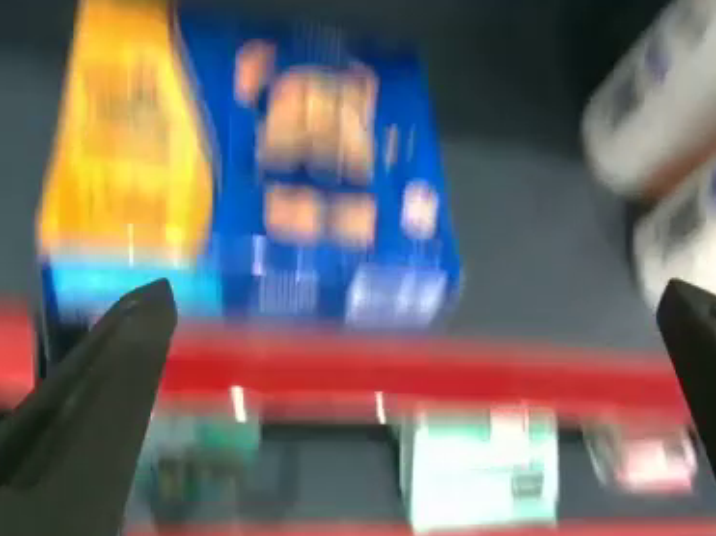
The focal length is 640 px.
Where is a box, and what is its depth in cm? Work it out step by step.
Pixel: (244, 182)
Edge pixels: (54, 149), (438, 157)
Apparent span = sqrt((438 - 54)^2 + (157 - 149)^2) = 384 px
Physical span ≈ 14.5 cm
Depth = focal length * physical span / apparent span = 640 * 14.5 / 384 = 24.2 cm
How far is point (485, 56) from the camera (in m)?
0.39
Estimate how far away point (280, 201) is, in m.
0.23
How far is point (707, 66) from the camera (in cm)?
31.8
